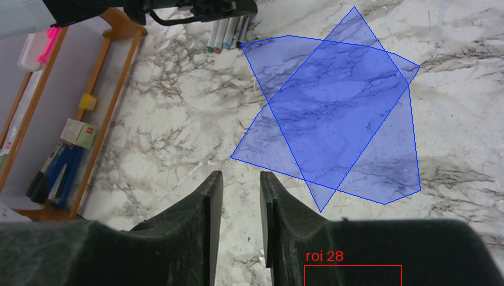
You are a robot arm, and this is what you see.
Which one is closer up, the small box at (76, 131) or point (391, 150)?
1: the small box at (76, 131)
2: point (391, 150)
2
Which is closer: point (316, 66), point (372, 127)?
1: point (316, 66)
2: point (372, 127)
2
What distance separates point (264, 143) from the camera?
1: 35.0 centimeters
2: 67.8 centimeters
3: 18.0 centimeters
1
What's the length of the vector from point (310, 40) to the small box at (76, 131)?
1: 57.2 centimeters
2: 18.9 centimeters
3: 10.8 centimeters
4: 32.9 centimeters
1
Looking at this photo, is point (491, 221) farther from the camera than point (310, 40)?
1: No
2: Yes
1
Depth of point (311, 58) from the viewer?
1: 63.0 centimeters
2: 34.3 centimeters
2
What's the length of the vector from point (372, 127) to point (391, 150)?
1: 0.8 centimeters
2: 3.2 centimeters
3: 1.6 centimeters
2
